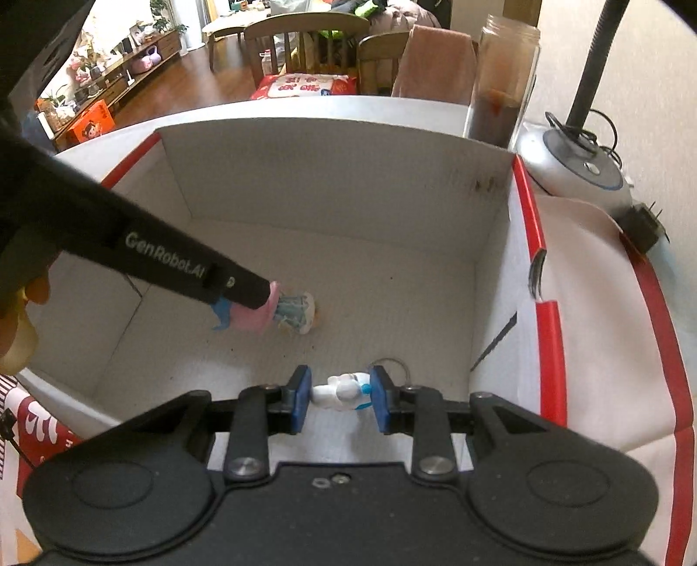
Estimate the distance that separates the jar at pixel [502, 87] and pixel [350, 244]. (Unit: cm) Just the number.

23.0

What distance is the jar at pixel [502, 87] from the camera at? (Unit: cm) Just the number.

24.8

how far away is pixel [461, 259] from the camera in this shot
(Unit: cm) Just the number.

25.0

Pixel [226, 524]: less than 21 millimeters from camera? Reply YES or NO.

NO

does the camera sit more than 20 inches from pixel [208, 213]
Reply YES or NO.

NO

